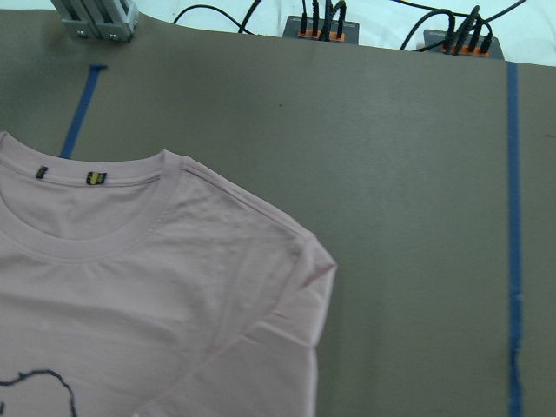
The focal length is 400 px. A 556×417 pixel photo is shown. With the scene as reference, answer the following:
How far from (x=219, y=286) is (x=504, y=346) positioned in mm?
228

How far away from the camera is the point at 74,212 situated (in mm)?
350

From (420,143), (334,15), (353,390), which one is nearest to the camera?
(353,390)

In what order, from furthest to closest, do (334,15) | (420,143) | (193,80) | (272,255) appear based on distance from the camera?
1. (334,15)
2. (193,80)
3. (420,143)
4. (272,255)

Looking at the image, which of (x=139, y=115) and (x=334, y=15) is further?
(x=334, y=15)

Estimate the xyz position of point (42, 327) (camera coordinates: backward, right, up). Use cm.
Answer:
(-31.9, -18.9, -9.6)

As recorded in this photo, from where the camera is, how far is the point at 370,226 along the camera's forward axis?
0.34 meters

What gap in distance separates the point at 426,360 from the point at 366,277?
0.251 feet

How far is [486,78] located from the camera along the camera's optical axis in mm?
388

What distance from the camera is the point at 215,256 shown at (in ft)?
1.10

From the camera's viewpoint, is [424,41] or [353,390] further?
[424,41]

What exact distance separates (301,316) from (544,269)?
0.666ft

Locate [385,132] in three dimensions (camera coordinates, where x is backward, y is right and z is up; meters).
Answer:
(-0.371, 0.098, 0.069)

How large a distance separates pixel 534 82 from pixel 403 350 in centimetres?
28.6

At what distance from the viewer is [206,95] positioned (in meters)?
0.39

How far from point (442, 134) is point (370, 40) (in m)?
0.20

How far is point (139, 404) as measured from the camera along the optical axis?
30.0cm

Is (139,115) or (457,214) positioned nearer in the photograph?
(457,214)

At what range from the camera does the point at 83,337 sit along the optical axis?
31.6 centimetres

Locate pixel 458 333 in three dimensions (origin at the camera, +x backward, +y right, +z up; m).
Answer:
(-0.314, 0.140, -0.099)

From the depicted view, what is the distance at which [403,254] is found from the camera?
33.5 cm

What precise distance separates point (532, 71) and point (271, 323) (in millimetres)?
346

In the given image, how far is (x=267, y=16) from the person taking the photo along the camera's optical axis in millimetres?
537
